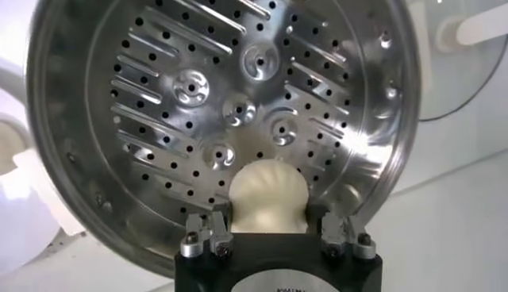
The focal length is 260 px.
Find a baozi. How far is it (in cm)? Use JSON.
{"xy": [267, 197], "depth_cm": 22.5}
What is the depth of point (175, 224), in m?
0.289
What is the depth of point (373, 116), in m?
0.276
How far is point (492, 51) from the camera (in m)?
0.469
